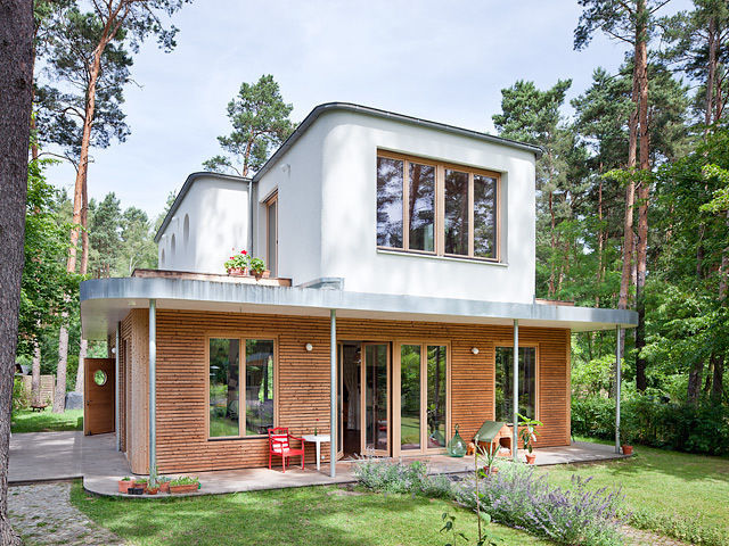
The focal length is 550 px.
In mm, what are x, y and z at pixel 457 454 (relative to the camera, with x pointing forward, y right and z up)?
(10320, 1748, -3421)

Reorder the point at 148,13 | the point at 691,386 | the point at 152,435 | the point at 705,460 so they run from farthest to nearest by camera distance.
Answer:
the point at 148,13 > the point at 691,386 > the point at 705,460 > the point at 152,435

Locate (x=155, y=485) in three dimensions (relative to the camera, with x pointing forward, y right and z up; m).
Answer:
(7.17, -2.73, -2.78)

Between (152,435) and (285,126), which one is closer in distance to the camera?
(152,435)

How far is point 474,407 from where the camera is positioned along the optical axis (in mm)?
11109

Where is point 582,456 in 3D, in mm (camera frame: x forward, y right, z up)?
(10500, 4178, -3524)

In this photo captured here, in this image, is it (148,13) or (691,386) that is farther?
(148,13)

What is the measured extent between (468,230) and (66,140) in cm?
1726

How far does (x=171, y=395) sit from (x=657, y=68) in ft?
58.2

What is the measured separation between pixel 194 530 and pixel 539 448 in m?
8.02

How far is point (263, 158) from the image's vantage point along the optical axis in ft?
87.9

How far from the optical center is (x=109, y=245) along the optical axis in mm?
37688

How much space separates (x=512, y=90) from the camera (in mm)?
25672

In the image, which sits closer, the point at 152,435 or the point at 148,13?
the point at 152,435

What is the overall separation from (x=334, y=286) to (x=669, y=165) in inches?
332

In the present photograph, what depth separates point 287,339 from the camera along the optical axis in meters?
9.48

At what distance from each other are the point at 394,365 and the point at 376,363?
0.36m

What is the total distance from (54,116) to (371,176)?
16.2 meters

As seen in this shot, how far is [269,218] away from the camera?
12758 mm

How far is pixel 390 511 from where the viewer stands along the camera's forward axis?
21.8ft

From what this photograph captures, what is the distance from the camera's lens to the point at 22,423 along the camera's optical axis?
1574 cm

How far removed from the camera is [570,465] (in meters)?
9.82

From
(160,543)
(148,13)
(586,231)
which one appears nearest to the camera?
(160,543)
